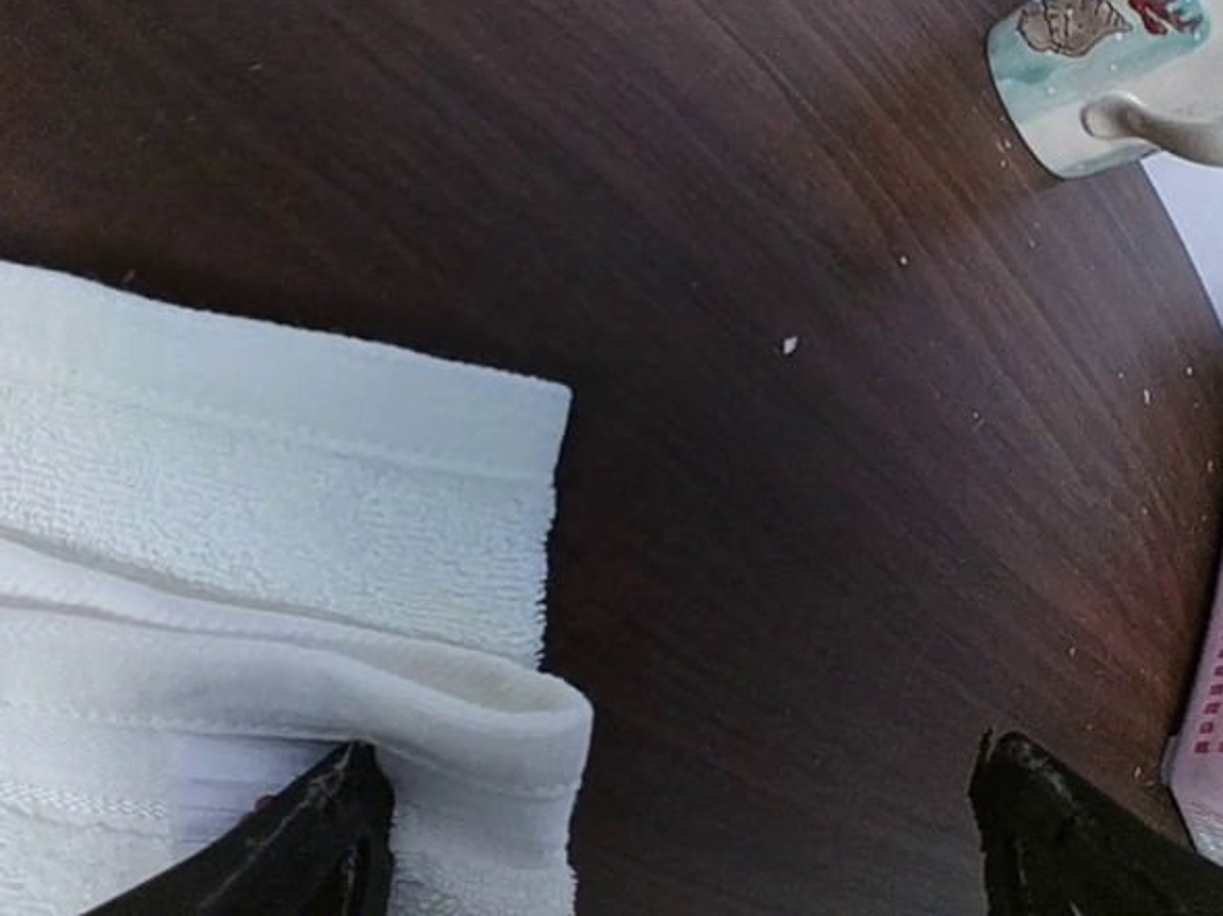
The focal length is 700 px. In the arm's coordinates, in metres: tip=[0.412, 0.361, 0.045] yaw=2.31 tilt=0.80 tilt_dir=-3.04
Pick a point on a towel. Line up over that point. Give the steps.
Towel: at (274, 531)
Going straight down, the gripper lands at: (597, 746)
Gap right in the picture ≈ -0.056 m
Gap up in the picture ≈ 0.037 m
Picture right, in the arm's axes = (cos(yaw), sin(yaw)) = (cos(2.31), sin(2.31)) = (-0.674, 0.739)
Picture up, in the arm's axes = (-sin(yaw), cos(yaw)) = (-0.739, -0.674)
Move = gap right * picture right + gap up * picture up = -0.056 * (-0.674, 0.739) + 0.037 * (-0.739, -0.674) = (0.010, -0.066) m
New position = tip + move = (0.412, 0.361) + (0.010, -0.066) = (0.422, 0.295) m
Distance to move = sqrt(0.010^2 + (-0.066)^2) = 0.067 m
Lined up already (within 0.02 m)? 0.067 >= 0.02, so no
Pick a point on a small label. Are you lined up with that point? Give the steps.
Small label: at (222, 776)
Going straight down, the gripper lands at: (597, 746)
Gap right in the picture ≈ -0.065 m
Gap up in the picture ≈ 0.000 m
Picture right, in the arm's axes = (cos(yaw), sin(yaw)) = (cos(2.31), sin(2.31)) = (-0.674, 0.739)
Picture up, in the arm's axes = (-sin(yaw), cos(yaw)) = (-0.739, -0.674)
Move = gap right * picture right + gap up * picture up = -0.065 * (-0.674, 0.739) + 0.000 * (-0.739, -0.674) = (0.044, -0.048) m
New position = tip + move = (0.412, 0.361) + (0.044, -0.048) = (0.456, 0.313) m
Distance to move = sqrt(0.044^2 + (-0.048)^2) = 0.065 m
Lined up (within 0.02 m)? 0.065 >= 0.02, so no
